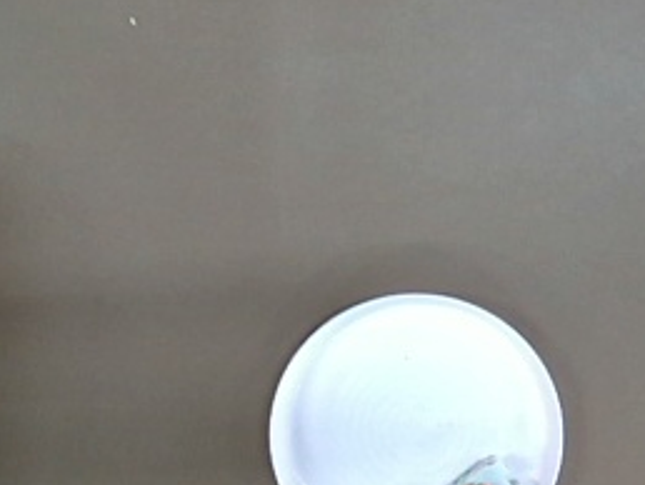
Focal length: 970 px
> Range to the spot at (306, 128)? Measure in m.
From the viewpoint of this photo, the spot at (306, 128) is 0.610 m away.
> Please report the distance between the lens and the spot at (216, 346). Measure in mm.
The depth of the spot at (216, 346) is 627 mm.
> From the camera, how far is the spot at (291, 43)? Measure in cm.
The spot at (291, 43) is at a depth of 60.7 cm.
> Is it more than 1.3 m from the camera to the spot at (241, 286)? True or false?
false
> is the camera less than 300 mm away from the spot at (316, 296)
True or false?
false
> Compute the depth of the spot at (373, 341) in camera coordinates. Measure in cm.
The distance between the lens and the spot at (373, 341) is 60.9 cm.
